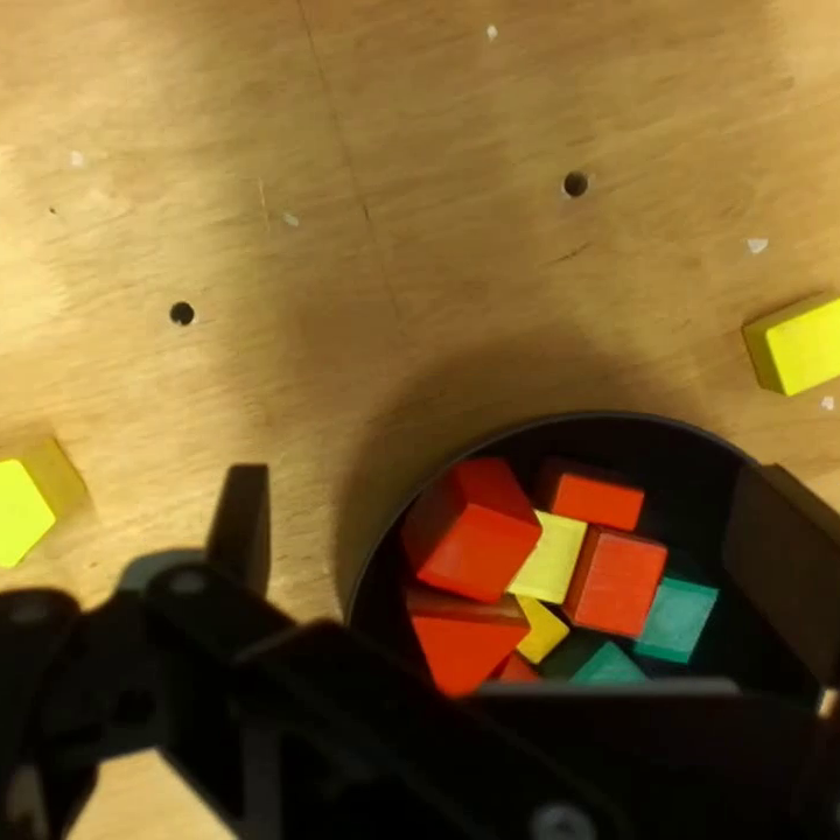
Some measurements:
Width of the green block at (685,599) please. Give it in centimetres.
2.2 cm
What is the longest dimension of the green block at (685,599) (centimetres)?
3.3 cm
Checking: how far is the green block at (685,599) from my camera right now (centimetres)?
32.5 cm
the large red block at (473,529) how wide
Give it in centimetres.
4.5 cm
